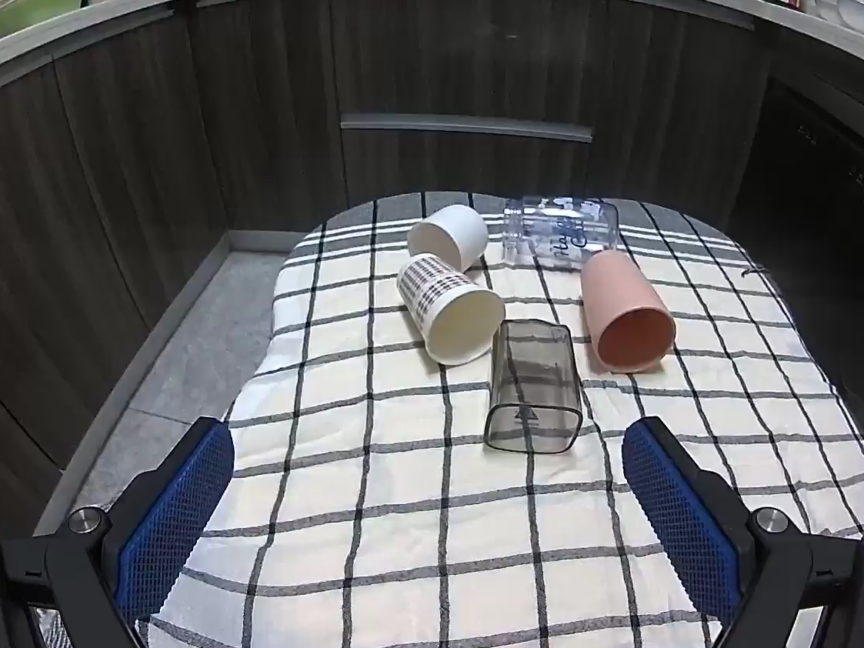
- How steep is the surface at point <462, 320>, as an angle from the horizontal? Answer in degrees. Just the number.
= 83
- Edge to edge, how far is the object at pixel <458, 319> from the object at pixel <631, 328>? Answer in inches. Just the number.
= 2.8
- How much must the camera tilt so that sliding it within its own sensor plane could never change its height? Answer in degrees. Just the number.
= 47
